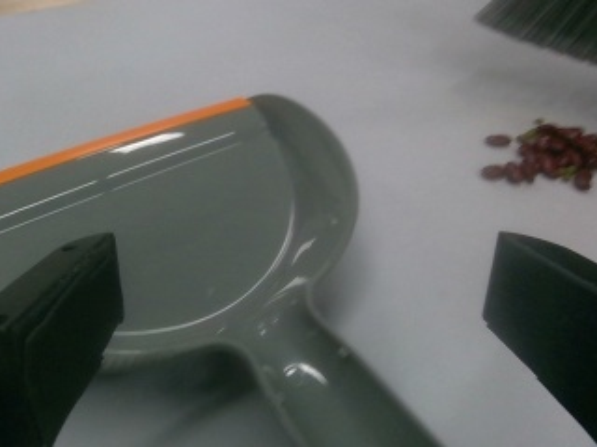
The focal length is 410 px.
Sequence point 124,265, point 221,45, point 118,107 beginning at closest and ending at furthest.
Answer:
1. point 124,265
2. point 118,107
3. point 221,45

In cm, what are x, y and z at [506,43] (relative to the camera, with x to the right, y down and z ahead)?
(17.6, -15.4, 36.1)

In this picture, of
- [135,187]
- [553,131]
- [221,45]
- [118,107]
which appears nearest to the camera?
[135,187]

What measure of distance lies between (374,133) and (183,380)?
179 millimetres

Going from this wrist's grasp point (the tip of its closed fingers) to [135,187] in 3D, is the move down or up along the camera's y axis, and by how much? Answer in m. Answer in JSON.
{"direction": "up", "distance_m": 0.025}

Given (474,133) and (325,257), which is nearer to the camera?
(325,257)

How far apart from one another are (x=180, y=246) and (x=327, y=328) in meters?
0.072

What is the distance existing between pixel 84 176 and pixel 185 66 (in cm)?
12.8

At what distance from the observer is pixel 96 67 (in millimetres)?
265

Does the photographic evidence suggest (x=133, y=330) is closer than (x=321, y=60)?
Yes

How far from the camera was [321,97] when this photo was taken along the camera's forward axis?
0.271 m

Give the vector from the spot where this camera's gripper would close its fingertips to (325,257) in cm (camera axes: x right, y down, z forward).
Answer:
(1.2, 0.8, 6.8)

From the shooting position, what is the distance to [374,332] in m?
0.161

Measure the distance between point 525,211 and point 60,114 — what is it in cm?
26.4

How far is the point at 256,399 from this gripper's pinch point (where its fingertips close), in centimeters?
5.9

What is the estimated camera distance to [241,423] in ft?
0.432

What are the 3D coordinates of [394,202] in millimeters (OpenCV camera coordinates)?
(48, -11, 212)

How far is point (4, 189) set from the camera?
0.577 feet

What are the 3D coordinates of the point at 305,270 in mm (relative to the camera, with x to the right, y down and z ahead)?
(2, 20, 175)

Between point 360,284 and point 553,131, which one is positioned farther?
point 553,131

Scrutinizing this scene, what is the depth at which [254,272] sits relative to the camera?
17.2cm

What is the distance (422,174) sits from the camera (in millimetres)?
230

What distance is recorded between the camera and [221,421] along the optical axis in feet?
0.429

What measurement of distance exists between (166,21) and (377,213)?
0.811ft

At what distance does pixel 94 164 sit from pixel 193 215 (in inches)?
2.34

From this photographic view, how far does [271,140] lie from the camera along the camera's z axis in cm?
22.5

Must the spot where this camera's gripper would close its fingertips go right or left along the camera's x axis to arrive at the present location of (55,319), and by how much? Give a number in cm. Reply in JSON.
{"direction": "left", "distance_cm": 3.9}
